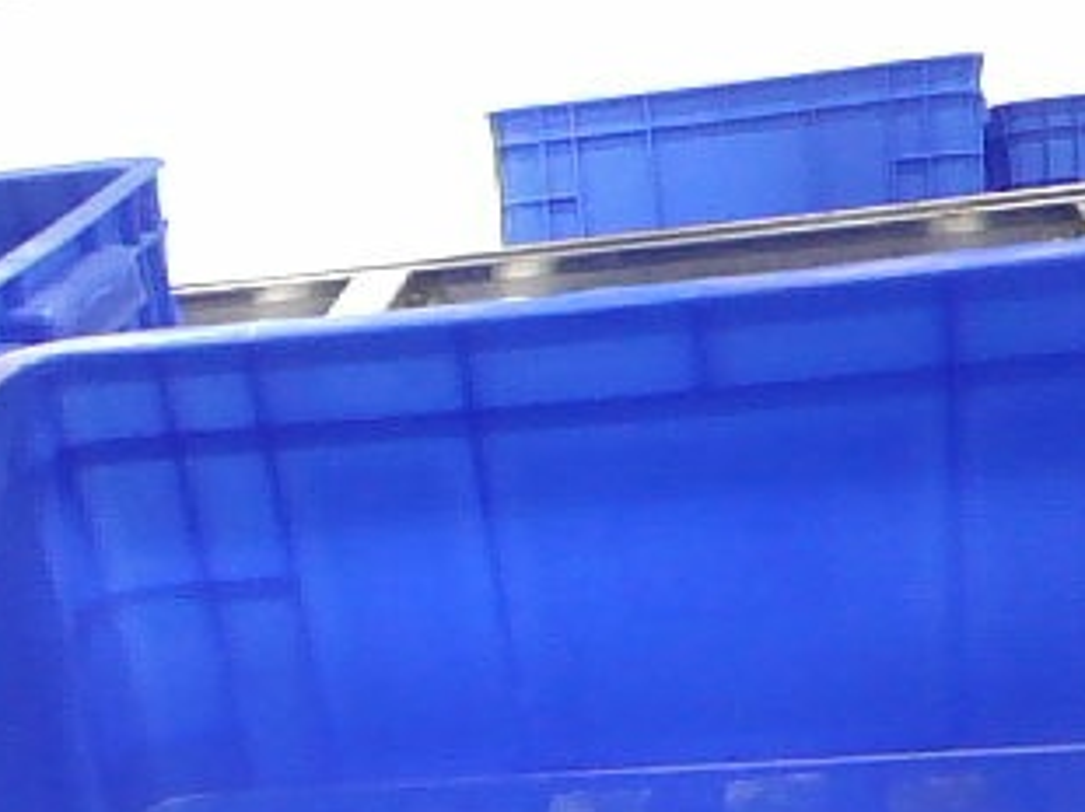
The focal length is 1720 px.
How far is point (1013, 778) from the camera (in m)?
0.52
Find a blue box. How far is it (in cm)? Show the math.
Location: (897, 131)
Edge pixels: (502, 180), (984, 122)
Apparent span = sqrt((984 - 502)^2 + (180 - 122)^2) = 485 px
Physical span ≈ 41.7 cm
Depth = focal length * physical span / apparent span = 1720 * 41.7 / 485 = 147.9 cm
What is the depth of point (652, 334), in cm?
49.5
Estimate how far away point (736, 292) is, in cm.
48.9
